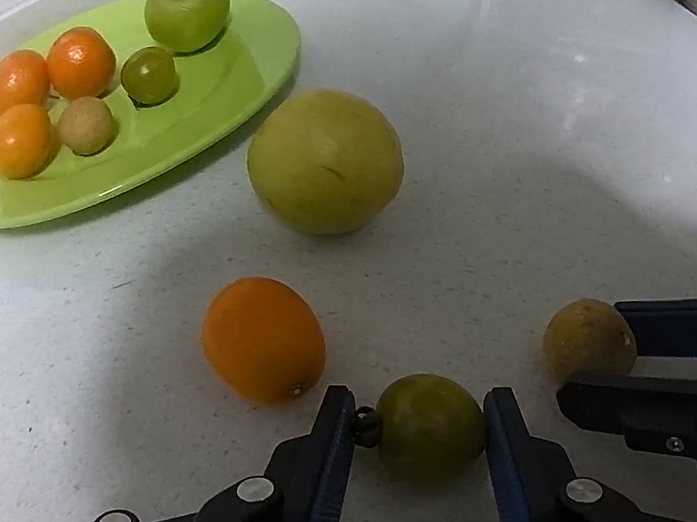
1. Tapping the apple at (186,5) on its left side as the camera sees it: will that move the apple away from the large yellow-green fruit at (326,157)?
No
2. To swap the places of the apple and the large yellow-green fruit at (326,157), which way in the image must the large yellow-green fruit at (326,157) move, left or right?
Left
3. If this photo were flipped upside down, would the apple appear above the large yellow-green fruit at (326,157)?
No
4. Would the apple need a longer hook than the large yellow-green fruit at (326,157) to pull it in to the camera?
Yes
